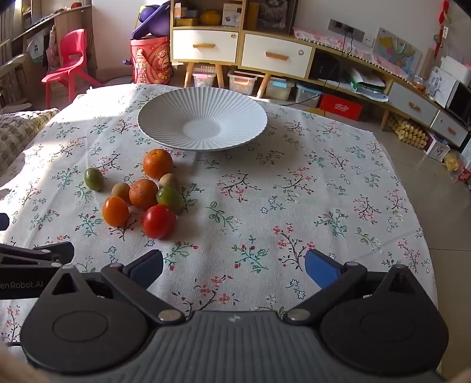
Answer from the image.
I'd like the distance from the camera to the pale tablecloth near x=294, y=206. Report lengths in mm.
approx. 281 millimetres
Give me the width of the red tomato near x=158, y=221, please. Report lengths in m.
approx. 0.035 metres
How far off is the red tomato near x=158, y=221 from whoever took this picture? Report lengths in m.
approx. 0.213 metres
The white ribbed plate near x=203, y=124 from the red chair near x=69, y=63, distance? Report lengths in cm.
approx. 145.5 centimetres
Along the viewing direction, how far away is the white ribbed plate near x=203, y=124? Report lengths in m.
approx. 0.371 metres
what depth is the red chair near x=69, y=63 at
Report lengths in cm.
approx. 95.0 centimetres
